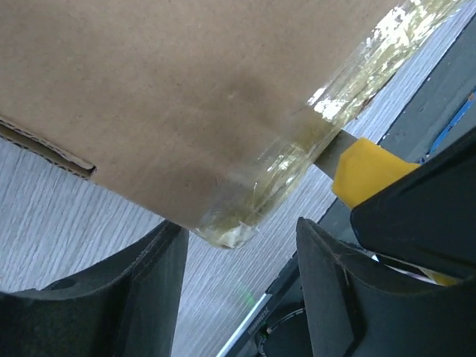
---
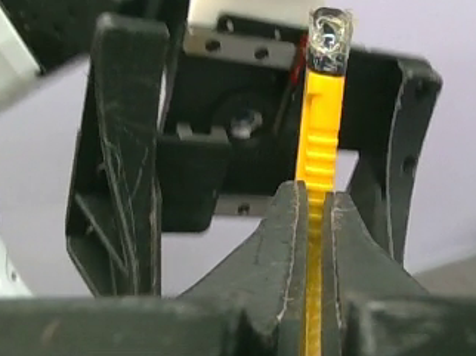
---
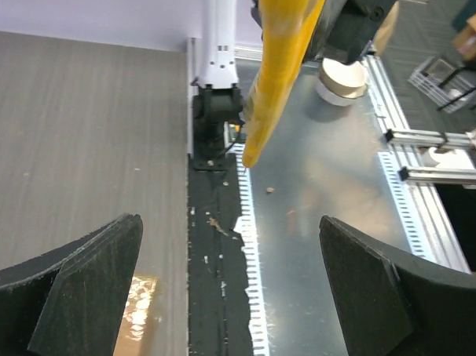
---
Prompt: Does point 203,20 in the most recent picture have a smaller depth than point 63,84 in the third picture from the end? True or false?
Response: false

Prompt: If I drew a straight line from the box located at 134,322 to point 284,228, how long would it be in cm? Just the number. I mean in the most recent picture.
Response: 40.3

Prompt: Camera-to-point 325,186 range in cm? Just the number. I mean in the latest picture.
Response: 67.9

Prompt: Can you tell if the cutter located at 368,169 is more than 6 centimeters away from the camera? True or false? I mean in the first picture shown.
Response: true

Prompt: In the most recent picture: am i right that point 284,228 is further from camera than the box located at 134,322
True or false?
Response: true

